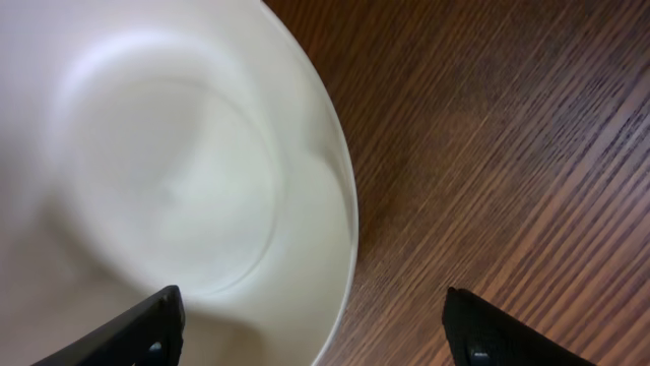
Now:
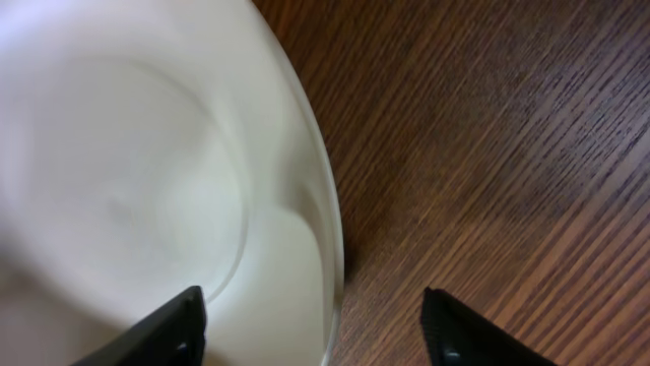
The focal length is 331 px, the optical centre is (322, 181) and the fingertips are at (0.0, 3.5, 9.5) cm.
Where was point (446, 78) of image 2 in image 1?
[439, 96]
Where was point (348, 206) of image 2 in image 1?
[361, 198]
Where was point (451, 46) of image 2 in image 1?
[442, 71]
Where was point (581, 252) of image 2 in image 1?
[551, 237]
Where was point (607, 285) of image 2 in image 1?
[573, 265]
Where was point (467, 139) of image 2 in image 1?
[456, 144]
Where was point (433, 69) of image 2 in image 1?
[428, 89]
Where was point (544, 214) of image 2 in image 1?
[520, 204]
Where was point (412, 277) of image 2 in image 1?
[413, 258]
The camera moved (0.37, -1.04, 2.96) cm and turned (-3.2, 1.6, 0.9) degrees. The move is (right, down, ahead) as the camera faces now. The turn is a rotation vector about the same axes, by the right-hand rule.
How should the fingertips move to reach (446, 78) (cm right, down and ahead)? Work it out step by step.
Match in image 1: (439, 96)
Lens distortion: small
Corrected for the turn = (439, 96) rotated by (3.2, -1.6, -0.9) degrees = (429, 75)
Shift in x = 429 - 446 = -17 px
Pixels from centre = 429 - 322 = 107 px
Depth = (focal length × move right - pixels from centre × move ahead) / shift = (331 × 0.37 - 107 × 2.96) / (-17) = (122.47 - 316.72) / (-17) = -194.25 / (-17) = 11.4 cm
Right of the camera = (x - centre x) × depth / focal length = (446 - 322) × 11.4 / 331 = 4.3 cm
Down from the camera = (y - centre y) × depth / focal length = (78 - 181) × 11.4 / 331 = -3.5 cm
From the fingertips = (right, down, depth) - fingertips = (4.3, -3.5, 11.4) - (0.0, 3.5, 9.5) = (4.3, -7.0, 1.9) cm
Between the fingers? no
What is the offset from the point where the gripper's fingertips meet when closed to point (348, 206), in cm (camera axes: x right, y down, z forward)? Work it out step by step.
Match in image 1: (361, 198)
Lens distortion: small
Corrected for the turn = (361, 198) rotated by (3.2, -1.6, -0.9) degrees = (352, 179)
Shift in y = 179 - 206 = -27 px
Pixels from centre = 179 - 181 = -2 px
Depth = (focal length × move down - pixels from centre × move ahead) / shift = (331 × (-1.04) - (-2) × 2.96) / (-27) = (-344.24 - (-5.92)) / (-27) = -338.32 / (-27) = 12.5 cm
Right of the camera = (x - centre x) × depth / focal length = (348 - 322) × 12.5 / 331 = 1.0 cm
Down from the camera = (y - centre y) × depth / focal length = (206 - 181) × 12.5 / 331 = 0.9 cm
From the fingertips = (right, down, depth) - fingertips = (1.0, 0.9, 12.5) - (0.0, 3.5, 9.5) = (1.0, -2.6, 3.0) cm
Between the fingers? no
